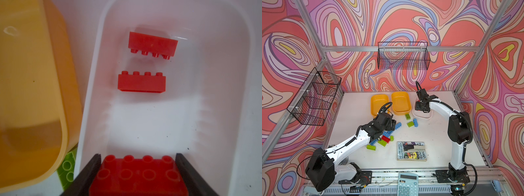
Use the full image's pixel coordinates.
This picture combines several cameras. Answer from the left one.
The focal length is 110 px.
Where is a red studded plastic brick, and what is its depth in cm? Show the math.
Pixel: (137, 178)
Edges: (96, 175), (181, 175)
Size in the image = 181 − 96 = 85 px
True size ≈ 5.7 cm
Depth = focal length × true size ÷ size in the image = 110 × 5.7 ÷ 85 = 7.4 cm
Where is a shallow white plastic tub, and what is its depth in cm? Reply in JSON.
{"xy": [238, 101], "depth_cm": 11.4}
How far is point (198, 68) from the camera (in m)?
0.173
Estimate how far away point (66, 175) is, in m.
0.161
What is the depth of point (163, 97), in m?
0.176
